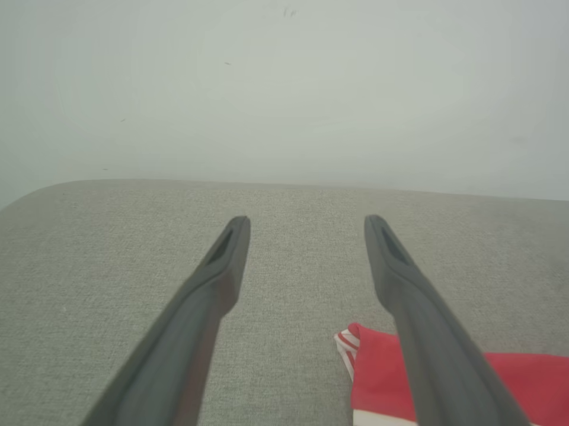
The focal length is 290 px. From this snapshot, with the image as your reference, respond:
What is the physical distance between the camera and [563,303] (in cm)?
27.6

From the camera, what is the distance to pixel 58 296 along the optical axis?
0.287 metres

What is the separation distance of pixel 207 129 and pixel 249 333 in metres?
0.472

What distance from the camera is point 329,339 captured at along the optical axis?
0.248 metres

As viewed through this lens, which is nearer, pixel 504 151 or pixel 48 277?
pixel 48 277

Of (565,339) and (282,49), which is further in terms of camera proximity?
(282,49)

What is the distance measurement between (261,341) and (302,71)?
1.597ft

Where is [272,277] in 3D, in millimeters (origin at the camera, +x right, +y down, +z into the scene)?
(-12, 65, 306)

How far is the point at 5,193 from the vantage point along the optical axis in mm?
711

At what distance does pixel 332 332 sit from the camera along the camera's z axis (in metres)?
0.254

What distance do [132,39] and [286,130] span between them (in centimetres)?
31.7

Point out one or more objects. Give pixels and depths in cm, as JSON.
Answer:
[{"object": "garment", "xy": [533, 378], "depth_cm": 20.7}]

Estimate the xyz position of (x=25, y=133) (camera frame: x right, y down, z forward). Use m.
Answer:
(-0.532, -0.164, 0.631)

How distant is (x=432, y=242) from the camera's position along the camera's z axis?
1.175 ft

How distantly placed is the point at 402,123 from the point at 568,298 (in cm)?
43.0

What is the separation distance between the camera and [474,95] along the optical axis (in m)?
0.560

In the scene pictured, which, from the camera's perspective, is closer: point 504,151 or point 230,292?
point 230,292

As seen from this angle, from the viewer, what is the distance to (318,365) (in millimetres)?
230
